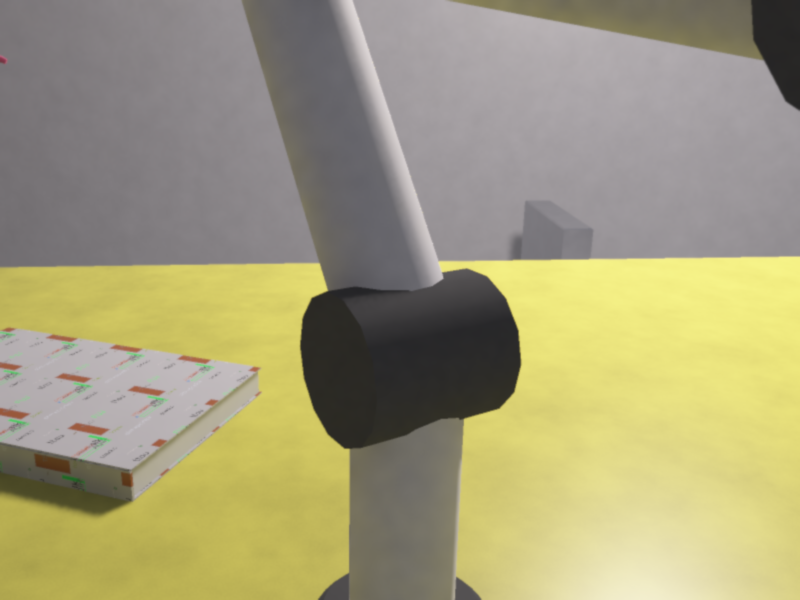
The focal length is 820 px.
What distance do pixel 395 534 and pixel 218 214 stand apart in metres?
2.828

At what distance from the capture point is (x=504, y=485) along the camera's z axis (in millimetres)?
509

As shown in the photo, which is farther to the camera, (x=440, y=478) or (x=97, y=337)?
(x=97, y=337)

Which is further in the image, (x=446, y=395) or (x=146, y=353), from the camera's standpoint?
(x=146, y=353)

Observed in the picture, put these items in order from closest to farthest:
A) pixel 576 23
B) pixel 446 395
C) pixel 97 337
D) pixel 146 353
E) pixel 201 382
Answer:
pixel 576 23, pixel 446 395, pixel 201 382, pixel 146 353, pixel 97 337

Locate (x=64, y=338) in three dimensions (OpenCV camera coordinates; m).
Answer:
(-0.276, 0.032, 0.671)

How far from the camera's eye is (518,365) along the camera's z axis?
0.989 feet

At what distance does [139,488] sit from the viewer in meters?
0.490

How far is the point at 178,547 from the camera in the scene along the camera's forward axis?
44.1 cm

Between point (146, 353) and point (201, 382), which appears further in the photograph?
point (146, 353)

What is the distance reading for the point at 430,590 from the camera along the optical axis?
0.320 meters

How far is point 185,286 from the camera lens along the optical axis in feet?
2.889

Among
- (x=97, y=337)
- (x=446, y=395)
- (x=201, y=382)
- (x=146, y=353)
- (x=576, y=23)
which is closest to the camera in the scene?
(x=576, y=23)

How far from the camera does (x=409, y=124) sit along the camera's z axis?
285.0cm

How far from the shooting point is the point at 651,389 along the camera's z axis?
0.652 metres

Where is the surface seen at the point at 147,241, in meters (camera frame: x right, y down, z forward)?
(-0.955, -0.221, 3.089)

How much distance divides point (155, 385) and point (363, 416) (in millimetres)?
349

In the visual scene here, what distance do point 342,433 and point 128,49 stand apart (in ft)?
9.494

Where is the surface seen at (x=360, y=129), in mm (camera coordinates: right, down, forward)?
(-15, -64, 306)

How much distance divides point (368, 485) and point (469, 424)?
28.7 cm

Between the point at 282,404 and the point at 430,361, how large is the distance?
350 millimetres

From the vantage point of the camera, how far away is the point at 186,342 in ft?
2.380

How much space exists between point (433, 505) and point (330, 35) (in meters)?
0.184
